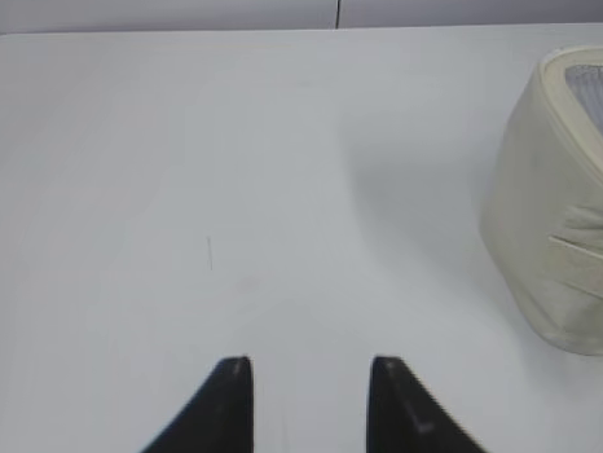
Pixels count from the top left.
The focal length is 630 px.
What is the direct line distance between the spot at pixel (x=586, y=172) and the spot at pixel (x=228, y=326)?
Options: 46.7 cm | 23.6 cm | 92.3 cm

23.6 cm

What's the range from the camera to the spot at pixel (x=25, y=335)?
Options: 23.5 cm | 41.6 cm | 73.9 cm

41.6 cm

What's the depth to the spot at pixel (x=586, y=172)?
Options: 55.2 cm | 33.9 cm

33.9 cm

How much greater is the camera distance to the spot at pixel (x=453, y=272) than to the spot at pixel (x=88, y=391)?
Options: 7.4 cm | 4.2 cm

7.4 cm

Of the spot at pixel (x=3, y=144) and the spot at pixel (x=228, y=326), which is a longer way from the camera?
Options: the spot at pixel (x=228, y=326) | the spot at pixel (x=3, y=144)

the spot at pixel (x=3, y=144)

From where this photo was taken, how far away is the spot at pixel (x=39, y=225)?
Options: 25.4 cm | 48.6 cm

48.6 cm

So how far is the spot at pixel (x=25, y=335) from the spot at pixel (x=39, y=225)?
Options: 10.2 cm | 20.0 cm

10.2 cm

